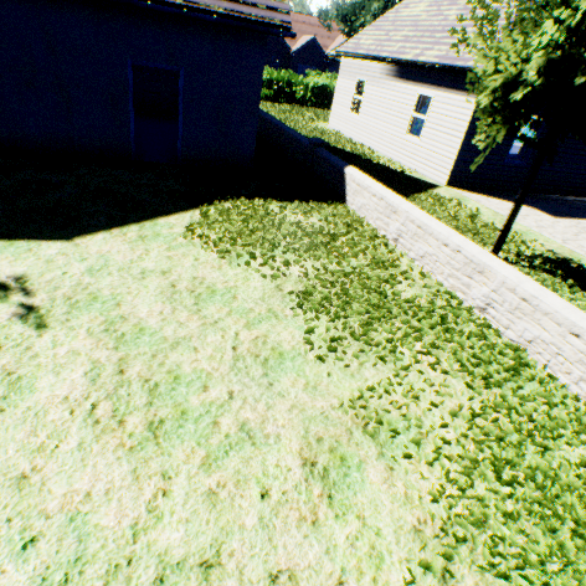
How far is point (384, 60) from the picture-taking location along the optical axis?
53.4ft

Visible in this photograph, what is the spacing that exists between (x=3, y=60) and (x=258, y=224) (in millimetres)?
6580

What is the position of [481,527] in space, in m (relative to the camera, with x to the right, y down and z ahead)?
(1.47, 1.84, 3.11)

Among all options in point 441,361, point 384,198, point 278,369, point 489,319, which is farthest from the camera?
point 384,198

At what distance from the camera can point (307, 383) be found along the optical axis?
4.24 m

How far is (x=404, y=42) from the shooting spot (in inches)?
651

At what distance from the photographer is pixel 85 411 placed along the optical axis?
341 centimetres

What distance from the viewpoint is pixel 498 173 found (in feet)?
47.1

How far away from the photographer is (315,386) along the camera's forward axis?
13.8ft

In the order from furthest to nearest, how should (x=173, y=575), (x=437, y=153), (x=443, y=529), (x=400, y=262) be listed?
(x=437, y=153), (x=400, y=262), (x=443, y=529), (x=173, y=575)

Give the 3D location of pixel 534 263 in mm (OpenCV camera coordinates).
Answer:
(5026, -587, 8507)

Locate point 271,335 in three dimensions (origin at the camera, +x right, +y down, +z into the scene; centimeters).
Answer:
(-27, 54, 485)

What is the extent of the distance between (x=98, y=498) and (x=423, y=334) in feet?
13.8

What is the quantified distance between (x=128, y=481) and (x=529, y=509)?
3284mm

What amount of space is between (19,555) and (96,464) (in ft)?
2.34

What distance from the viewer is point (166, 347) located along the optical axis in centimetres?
433

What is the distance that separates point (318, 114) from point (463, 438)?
2520 cm

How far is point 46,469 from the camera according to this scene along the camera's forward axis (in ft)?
9.50

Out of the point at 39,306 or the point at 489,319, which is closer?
the point at 39,306

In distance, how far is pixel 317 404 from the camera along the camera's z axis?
400 cm

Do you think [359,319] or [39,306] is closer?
[39,306]

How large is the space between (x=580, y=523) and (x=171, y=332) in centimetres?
424

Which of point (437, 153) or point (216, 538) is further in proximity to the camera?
point (437, 153)
